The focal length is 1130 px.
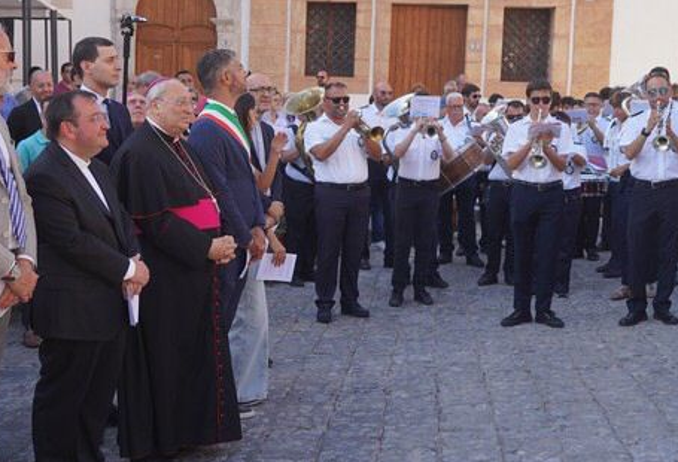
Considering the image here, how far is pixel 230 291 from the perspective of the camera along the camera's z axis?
5.84 meters

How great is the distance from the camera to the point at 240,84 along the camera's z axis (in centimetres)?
617

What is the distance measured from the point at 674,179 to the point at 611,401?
9.06 feet

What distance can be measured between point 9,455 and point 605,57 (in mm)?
17396

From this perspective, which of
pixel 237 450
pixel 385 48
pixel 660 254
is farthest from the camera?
pixel 385 48

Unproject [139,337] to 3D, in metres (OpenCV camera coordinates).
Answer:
(-0.93, 0.49, 5.28)

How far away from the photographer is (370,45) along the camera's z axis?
20.9m

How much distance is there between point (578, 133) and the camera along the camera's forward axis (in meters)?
11.8

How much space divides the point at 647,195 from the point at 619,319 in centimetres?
100

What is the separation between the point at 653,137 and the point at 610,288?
7.37 ft

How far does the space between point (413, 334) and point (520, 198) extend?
1.39 m

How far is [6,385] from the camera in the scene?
256 inches

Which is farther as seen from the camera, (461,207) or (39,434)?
(461,207)

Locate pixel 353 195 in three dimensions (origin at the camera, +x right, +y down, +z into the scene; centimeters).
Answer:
(12, -28, 904)

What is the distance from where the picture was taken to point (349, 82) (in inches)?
834

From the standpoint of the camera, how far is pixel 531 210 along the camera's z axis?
881 centimetres

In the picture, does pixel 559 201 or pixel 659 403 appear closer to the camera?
pixel 659 403

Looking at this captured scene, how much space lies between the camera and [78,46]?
6689 mm

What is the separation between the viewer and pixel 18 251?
4161 mm

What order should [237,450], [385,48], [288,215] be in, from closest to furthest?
[237,450], [288,215], [385,48]

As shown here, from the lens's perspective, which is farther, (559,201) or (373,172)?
(373,172)

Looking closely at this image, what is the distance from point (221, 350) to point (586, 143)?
6781 millimetres

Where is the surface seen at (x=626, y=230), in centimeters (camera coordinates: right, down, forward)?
(250, -1, 991)
